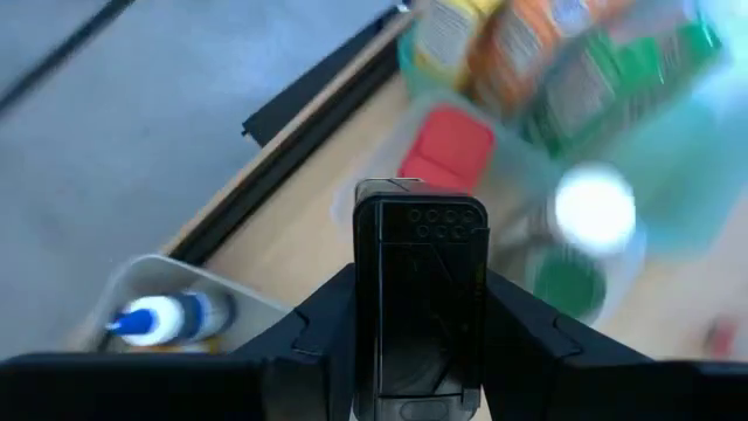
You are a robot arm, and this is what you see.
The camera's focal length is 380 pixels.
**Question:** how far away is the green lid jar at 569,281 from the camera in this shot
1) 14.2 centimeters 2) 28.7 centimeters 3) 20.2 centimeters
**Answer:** 3) 20.2 centimeters

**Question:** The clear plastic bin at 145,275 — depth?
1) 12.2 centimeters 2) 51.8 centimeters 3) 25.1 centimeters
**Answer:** 3) 25.1 centimeters

